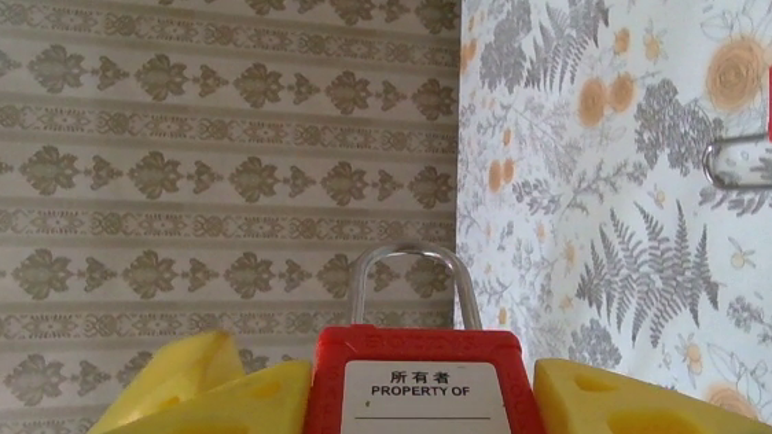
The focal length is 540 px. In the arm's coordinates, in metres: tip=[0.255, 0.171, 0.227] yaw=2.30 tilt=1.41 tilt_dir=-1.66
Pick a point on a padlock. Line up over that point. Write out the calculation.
Padlock: pixel (422, 418)
Going straight down, the gripper lands at: (428, 385)
Error right in the picture ≈ 0.010 m
Error up in the picture ≈ -0.005 m
Picture right, in the arm's axes = (cos(yaw), sin(yaw)) = (cos(2.30), sin(2.30)) = (-0.666, 0.746)
Picture up, in the arm's axes = (-sin(yaw), cos(yaw)) = (-0.746, -0.666)
Move = error right · picture right + error up · picture up = 0.010 · (-0.666, 0.746) + (-0.005) · (-0.746, -0.666) = (-0.003, 0.011) m
Target = tip + move = (0.255, 0.171) + (-0.003, 0.011) = (0.252, 0.182) m
Length of the move = √((-0.003)² + 0.011²) = 0.011 m
Lined up before moving (within 0.02 m)? 0.011 < 0.02, so yes
